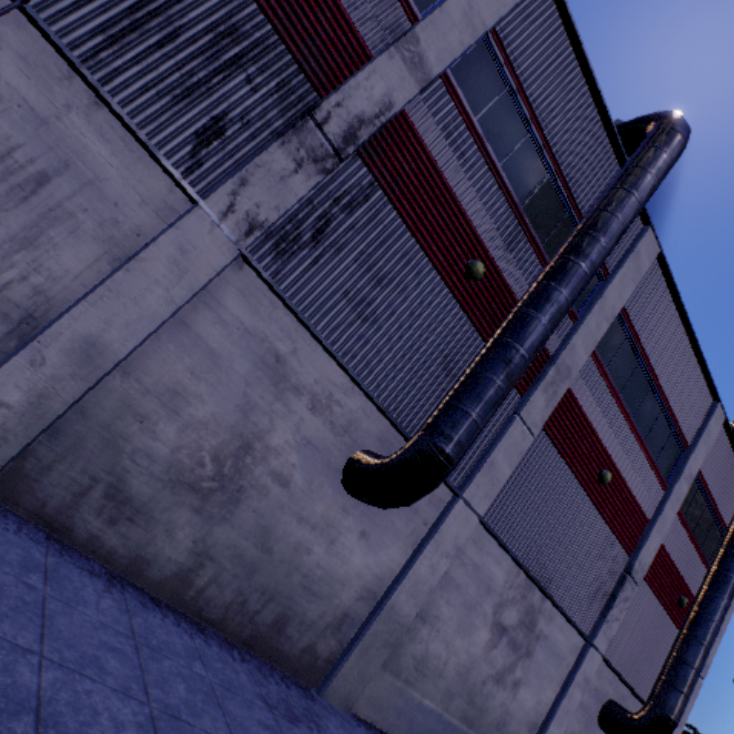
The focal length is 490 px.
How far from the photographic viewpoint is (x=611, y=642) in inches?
610

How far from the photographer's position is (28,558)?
623 cm

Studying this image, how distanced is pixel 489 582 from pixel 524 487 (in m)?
2.56

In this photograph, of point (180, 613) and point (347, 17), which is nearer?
point (180, 613)

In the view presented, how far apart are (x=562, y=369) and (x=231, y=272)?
8.71 m

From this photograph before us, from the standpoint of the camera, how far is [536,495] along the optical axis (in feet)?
42.2

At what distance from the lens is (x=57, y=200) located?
708 cm

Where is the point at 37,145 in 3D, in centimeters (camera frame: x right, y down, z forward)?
(-436, -296, 692)

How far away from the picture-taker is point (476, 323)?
36.7 ft

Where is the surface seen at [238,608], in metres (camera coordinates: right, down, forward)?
(-2.26, 4.32, 8.92)

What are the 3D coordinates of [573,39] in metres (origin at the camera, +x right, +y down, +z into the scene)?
(5.11, -8.06, 11.82)

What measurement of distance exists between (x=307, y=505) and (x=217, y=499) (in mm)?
1717

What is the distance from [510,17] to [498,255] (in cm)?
524

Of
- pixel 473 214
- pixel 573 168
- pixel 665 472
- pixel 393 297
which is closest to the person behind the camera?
pixel 393 297

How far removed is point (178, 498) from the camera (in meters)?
8.24

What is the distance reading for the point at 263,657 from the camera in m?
9.25

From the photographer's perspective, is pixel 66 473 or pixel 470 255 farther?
pixel 470 255

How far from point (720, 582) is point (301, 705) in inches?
595

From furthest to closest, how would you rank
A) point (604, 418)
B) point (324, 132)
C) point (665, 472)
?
point (665, 472)
point (604, 418)
point (324, 132)

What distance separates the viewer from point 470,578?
11.9 metres

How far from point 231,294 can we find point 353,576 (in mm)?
6122

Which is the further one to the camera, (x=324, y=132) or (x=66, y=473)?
(x=324, y=132)

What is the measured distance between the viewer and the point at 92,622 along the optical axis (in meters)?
5.94
